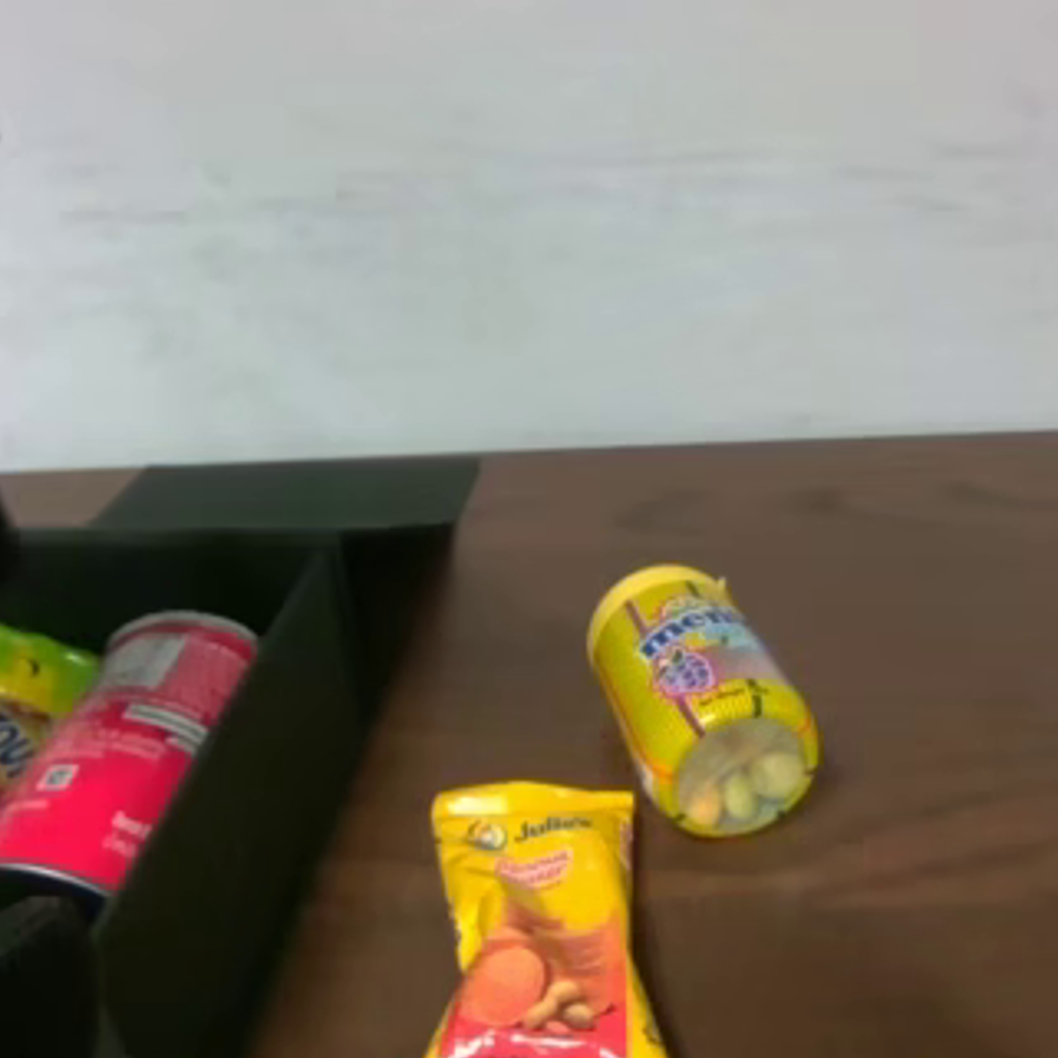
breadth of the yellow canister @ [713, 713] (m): 0.053
